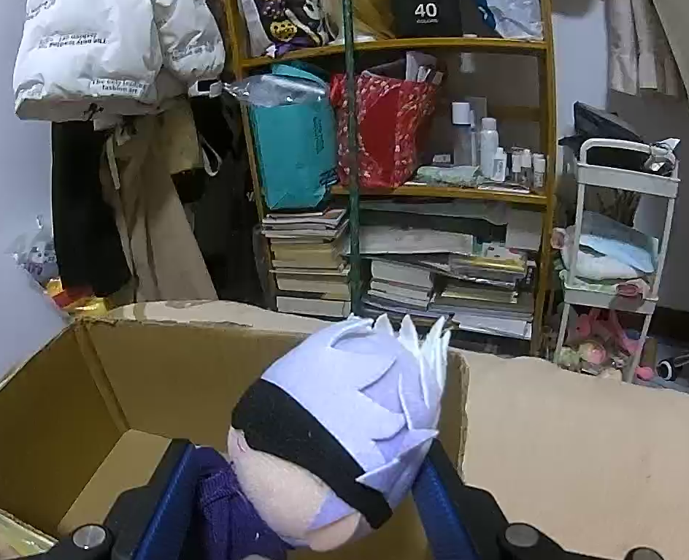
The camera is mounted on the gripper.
point <350, 310> distance to camera: 1078 millimetres.
point <350, 310> / point <459, 384> distance: 877 millimetres.
point <396, 462> / point <568, 231> distance: 868 millimetres.
range to point <398, 75>: 882 millimetres.
distance from camera to point <396, 462>: 94 millimetres.
point <69, 295> compared to point <459, 384>, nearer: Point <459, 384>.
